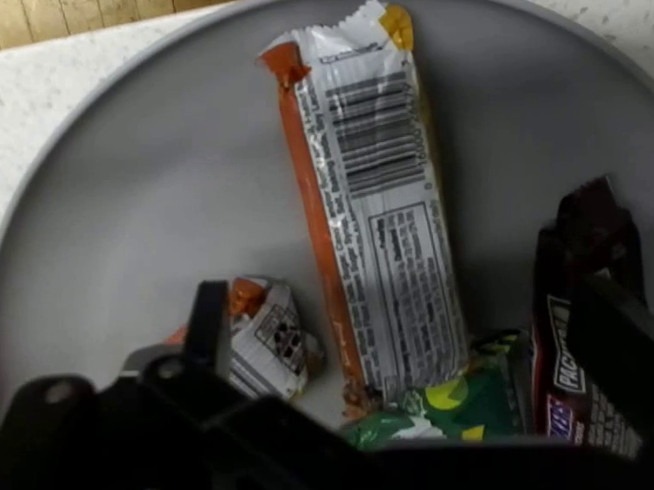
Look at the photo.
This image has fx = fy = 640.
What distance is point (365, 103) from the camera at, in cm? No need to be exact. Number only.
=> 20
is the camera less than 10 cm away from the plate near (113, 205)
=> No
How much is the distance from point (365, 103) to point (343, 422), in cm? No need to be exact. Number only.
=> 12
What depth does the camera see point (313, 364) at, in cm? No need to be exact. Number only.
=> 23
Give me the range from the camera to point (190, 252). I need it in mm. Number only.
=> 215
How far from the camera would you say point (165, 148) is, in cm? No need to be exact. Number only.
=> 20
